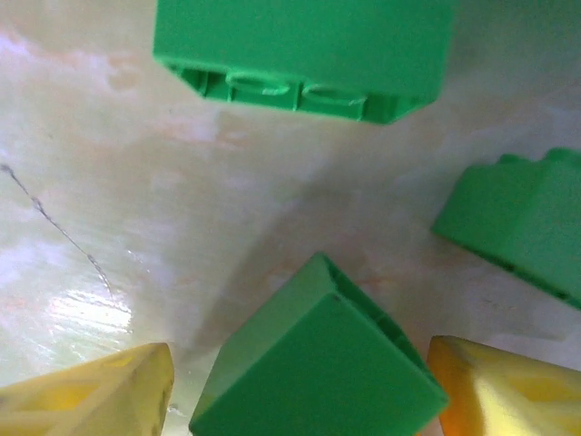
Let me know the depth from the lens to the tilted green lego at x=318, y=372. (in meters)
0.062m
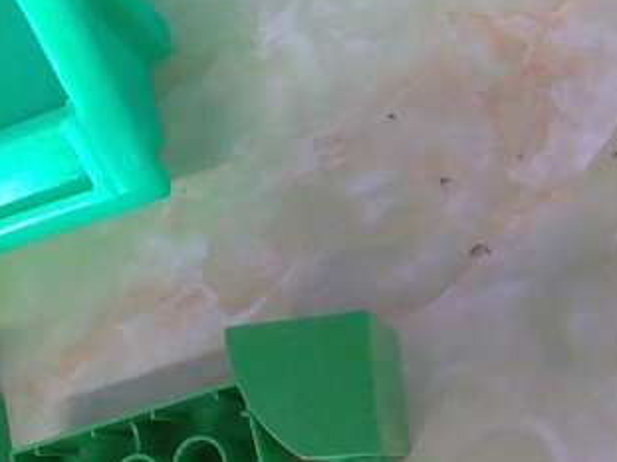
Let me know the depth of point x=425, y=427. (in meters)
0.177m
